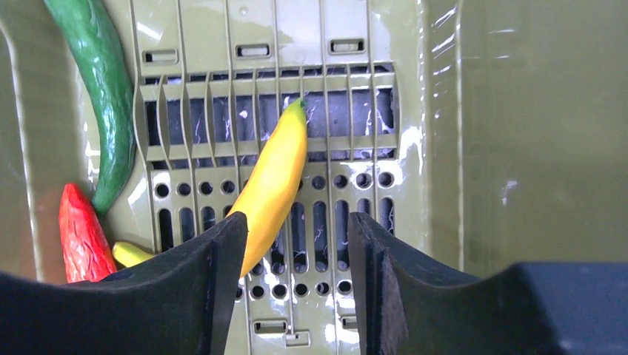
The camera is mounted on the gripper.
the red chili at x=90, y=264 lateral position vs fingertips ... Left by 0.133 m.
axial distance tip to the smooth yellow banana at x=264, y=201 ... 0.029 m.
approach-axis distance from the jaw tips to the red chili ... 0.008 m.
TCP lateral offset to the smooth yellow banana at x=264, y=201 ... Left by 0.020 m.
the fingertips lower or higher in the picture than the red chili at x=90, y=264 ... Higher.
